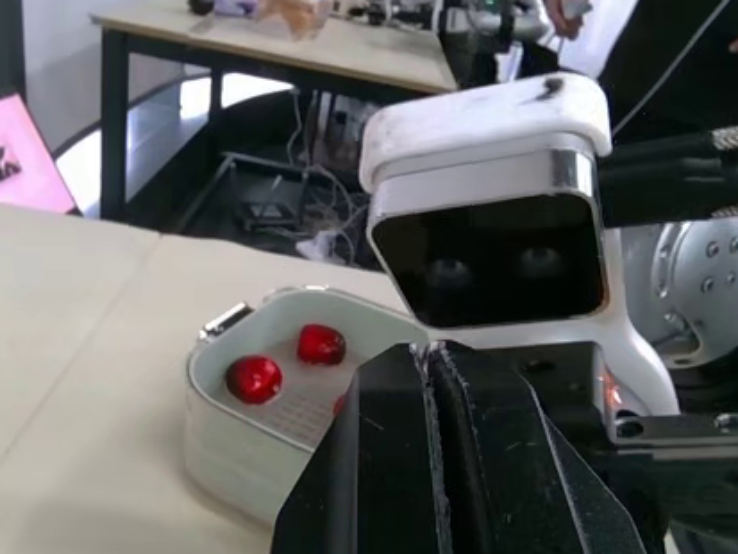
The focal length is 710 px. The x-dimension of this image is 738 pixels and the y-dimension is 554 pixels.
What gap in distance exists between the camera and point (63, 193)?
1.018 meters

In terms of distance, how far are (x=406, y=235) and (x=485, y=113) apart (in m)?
0.026

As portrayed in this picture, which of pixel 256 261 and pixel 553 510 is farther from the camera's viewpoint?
pixel 256 261

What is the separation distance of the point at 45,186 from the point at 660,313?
951 millimetres

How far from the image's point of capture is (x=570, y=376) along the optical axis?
0.143 m

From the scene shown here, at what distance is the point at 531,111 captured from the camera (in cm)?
12.6

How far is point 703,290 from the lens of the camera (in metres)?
0.236

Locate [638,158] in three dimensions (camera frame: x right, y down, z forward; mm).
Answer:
(49, -22, 129)

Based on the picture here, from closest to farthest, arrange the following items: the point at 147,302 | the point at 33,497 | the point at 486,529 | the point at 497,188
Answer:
the point at 486,529, the point at 497,188, the point at 33,497, the point at 147,302

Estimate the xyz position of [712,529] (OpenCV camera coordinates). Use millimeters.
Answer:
(72, 53, 144)

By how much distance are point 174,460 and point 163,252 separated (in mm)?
266

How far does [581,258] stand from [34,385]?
1.300ft

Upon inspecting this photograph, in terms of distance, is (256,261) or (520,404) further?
(256,261)

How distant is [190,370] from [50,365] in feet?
0.496

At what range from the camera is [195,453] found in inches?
14.05

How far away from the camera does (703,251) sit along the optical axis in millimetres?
231

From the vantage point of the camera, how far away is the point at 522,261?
0.434 feet

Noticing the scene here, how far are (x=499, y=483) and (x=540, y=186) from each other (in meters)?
0.068

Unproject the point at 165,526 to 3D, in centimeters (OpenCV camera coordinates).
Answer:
(-10.5, 12.9, 35.5)

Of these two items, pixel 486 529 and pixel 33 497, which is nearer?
pixel 486 529

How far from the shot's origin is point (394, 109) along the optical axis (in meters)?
0.138

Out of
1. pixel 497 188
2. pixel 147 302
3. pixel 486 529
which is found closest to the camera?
pixel 486 529

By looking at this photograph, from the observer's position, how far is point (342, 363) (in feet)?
1.516
